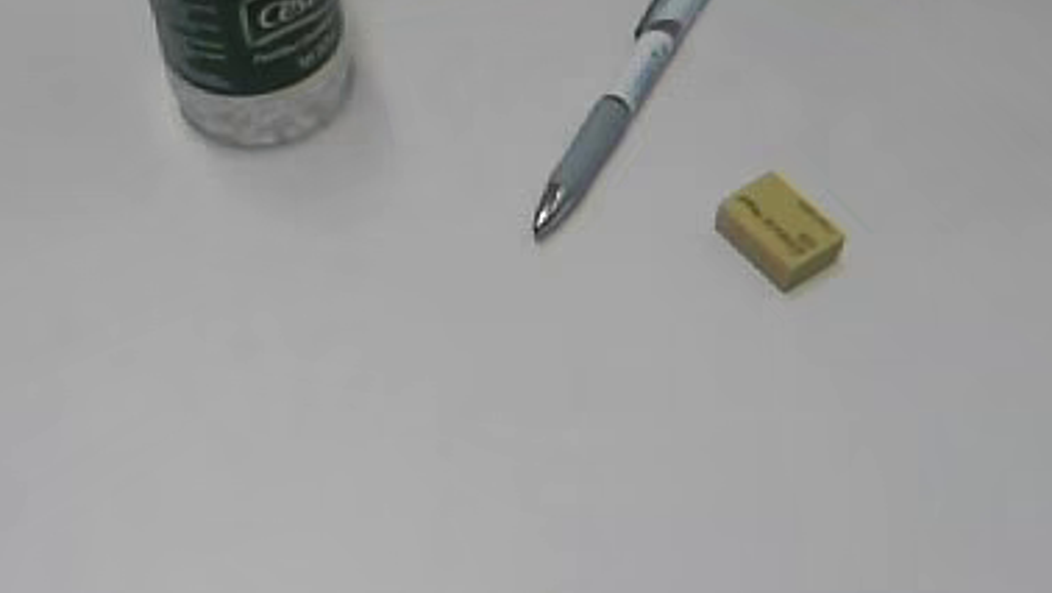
[request] I'm wondering whether the small yellow eraser block is less wide than 5.2 cm. True or false?
[reply] True
[request] Longest visible extent of the small yellow eraser block in centimeters? Roughly is fine. Just the number.
[reply] 3
[request] How far does the small yellow eraser block lie from the point of view of this shot in centimeters? Roughly is fine. Just the number.
[reply] 40
